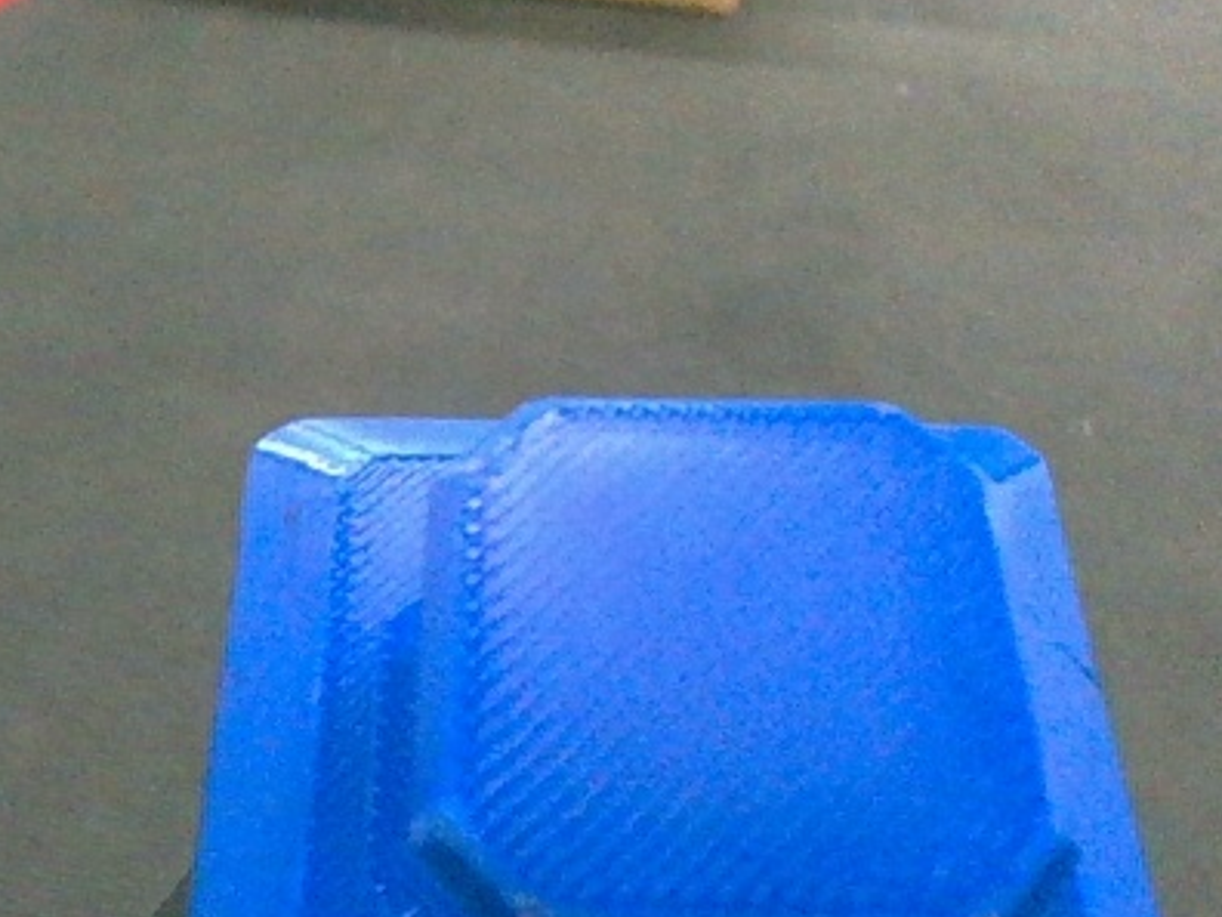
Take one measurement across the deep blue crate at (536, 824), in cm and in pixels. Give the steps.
Physical span ≈ 4.7 cm
Opposite edges: (205, 824), (1130, 824)
Span in the image = 1130 - 205 = 925 px
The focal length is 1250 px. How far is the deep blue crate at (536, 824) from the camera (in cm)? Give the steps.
Distance from the camera = focal length · physical span / span in the image = 1250 · 4.7 / 925 = 6.4 cm
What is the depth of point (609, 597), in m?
0.066
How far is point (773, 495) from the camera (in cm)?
6.9
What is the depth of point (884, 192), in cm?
67.3
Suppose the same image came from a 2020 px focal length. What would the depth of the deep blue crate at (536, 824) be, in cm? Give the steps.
Distance from the camera = focal length · physical span / span in the image = 2020 · 4.7 / 925 = 10.3 cm
